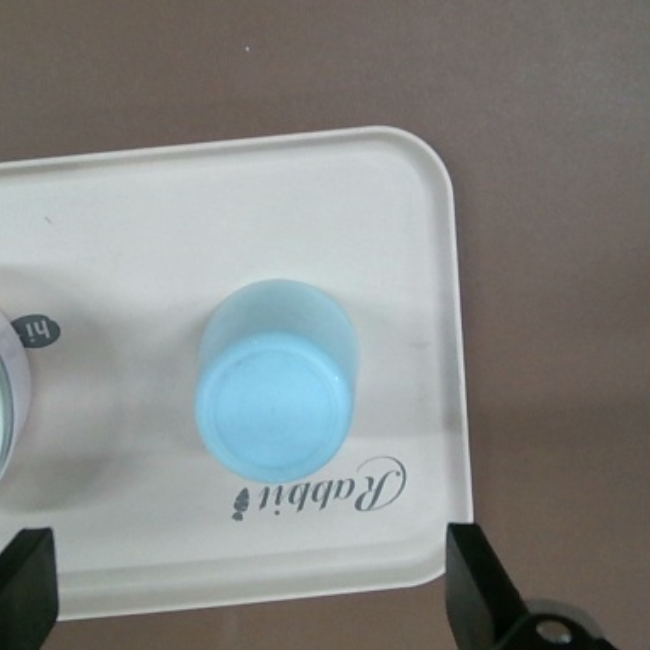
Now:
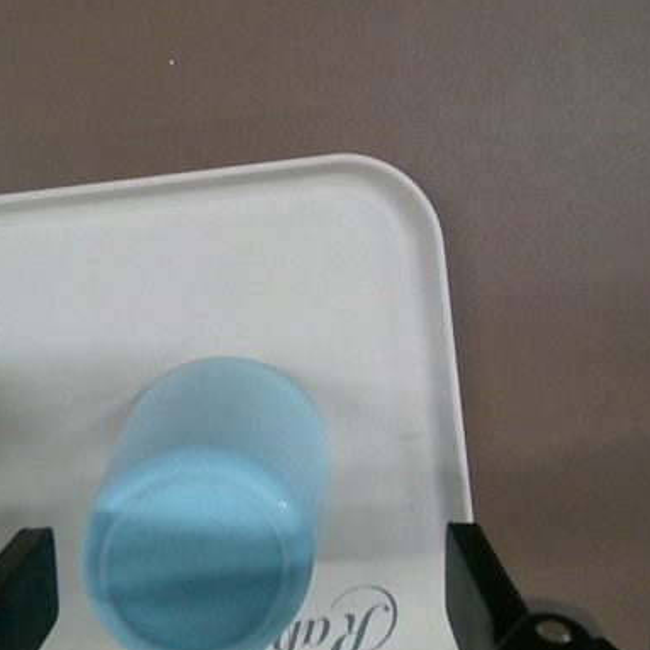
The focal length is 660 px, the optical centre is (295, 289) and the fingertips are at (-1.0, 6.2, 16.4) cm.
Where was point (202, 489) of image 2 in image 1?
[279, 360]
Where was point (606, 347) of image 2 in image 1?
[578, 282]
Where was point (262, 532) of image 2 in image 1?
[319, 388]
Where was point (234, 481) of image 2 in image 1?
[301, 355]
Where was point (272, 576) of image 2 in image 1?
[325, 417]
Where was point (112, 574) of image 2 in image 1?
[217, 413]
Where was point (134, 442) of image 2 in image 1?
[227, 332]
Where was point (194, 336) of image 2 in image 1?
[259, 263]
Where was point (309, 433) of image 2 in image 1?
[347, 335]
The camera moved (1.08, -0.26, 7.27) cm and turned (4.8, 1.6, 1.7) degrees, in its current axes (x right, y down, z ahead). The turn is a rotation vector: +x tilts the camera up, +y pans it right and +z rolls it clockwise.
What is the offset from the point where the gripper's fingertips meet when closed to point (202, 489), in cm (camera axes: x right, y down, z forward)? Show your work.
Same point in image 1: (279, 360)
Lens distortion: small
Without the rotation = (279, 360) rotated by (-4.8, -1.6, -1.7) degrees = (263, 417)
Parallax in y = 417 - 489 = -72 px
Pixels from centre = 417 - 289 = 128 px
Depth = (focal length · move down - pixels from centre · move ahead) / parallax = (660 · (-0.26) - 128 · 7.27) / (-72) = (-171.6 - 930.56) / (-72) = -1102.16 / (-72) = 15.3 cm
Right of the camera = (x - centre x) · depth / focal length = (202 - 295) · 15.3 / 660 = -2.2 cm
Down from the camera = (y - centre y) · depth / focal length = (489 - 289) · 15.3 / 660 = 4.6 cm
Offset = (right, down, depth) - fingertips = (-2.2, 4.6, 15.3) - (-1.0, 6.2, 16.4) = (-1.2, -1.6, -1.1) cm
Between the fingers? maybe
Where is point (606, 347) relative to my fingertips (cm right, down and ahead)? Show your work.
Same point in image 1: (578, 282)
Lens distortion: small
Without the rotation = (578, 282) rotated by (-4.8, -1.6, -1.7) degrees = (557, 329)
Parallax in x = 557 - 606 = -49 px
Pixels from centre = 557 - 295 = 262 px
Depth = (focal length · move right - pixels from centre · move ahead) / parallax = (660 · 1.08 - 262 · 7.27) / (-49) = (712.8 - 1904.74) / (-49) = -1191.94 / (-49) = 24.3 cm
Right of the camera = (x - centre x) · depth / focal length = (606 - 295) · 24.3 / 660 = 11.5 cm
Down from the camera = (y - centre y) · depth / focal length = (347 - 289) · 24.3 / 660 = 2.1 cm
Offset = (right, down, depth) - fingertips = (11.5, 2.1, 24.3) - (-1.0, 6.2, 16.4) = (12.5, -4.1, 7.9) cm
Between the fingers? no
